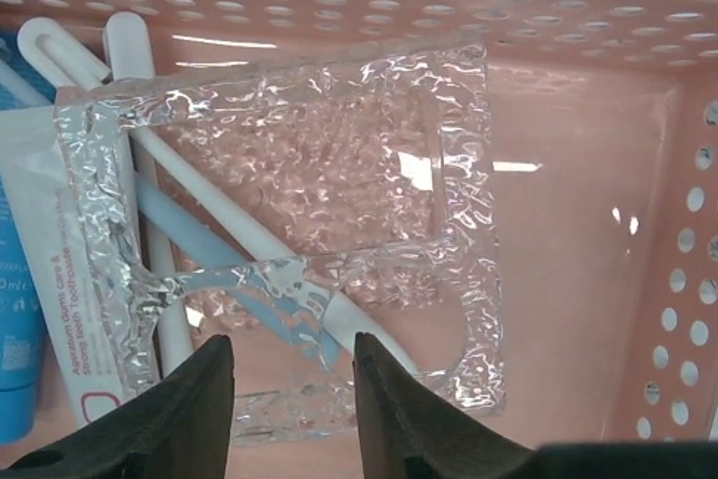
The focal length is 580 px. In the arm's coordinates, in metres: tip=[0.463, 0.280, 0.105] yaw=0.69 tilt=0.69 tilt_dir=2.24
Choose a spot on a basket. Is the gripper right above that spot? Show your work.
Basket: pixel (637, 98)
Where the gripper would land: (299, 286)
Offset right in the image ≈ 0.126 m
Offset up in the image ≈ 0.068 m
Image right, in the arm's axes = (cos(yaw), sin(yaw)) = (cos(0.69), sin(0.69)) = (0.771, 0.637)
Image up, in the arm's axes = (-sin(yaw), cos(yaw)) = (-0.637, 0.771)
Move = offset right × image right + offset up × image up = 0.126 × (0.771, 0.637) + 0.068 × (-0.637, 0.771) = (0.054, 0.133) m
Goal = tip + move = (0.463, 0.280) + (0.054, 0.133) = (0.517, 0.413) m
Distance to move = √(0.054² + 0.133²) = 0.144 m
Lined up (within 0.02 m)? 0.144 ≥ 0.02, so no
